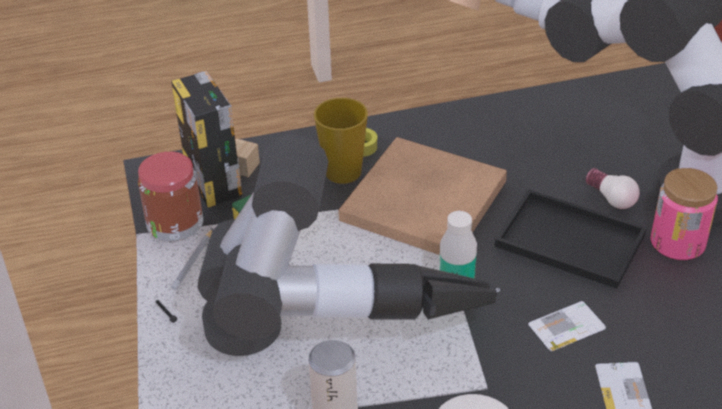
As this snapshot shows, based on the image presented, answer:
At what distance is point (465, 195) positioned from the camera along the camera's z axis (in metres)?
1.624

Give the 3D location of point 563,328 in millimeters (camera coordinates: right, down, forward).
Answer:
(262, 161, 1460)

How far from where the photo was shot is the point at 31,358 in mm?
1935

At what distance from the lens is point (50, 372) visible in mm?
2535

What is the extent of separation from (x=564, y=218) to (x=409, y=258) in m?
0.237

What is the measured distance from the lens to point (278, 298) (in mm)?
1278

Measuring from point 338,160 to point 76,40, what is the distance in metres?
2.138

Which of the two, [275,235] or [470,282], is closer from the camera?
[275,235]

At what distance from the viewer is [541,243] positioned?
5.175ft

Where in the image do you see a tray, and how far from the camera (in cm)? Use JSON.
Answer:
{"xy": [571, 238], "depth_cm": 158.4}

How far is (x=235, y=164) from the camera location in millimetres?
1628

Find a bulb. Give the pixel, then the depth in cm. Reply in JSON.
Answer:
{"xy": [615, 188], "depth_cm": 160.5}

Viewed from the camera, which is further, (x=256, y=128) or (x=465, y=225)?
(x=256, y=128)

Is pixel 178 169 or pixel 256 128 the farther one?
pixel 256 128

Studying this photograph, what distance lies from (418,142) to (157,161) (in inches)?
16.63

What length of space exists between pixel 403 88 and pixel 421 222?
177.9 centimetres

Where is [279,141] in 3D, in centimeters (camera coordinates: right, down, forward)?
(-9.4, -7.3, 129.8)

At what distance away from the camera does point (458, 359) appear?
4.669 feet

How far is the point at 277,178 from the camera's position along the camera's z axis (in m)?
1.243
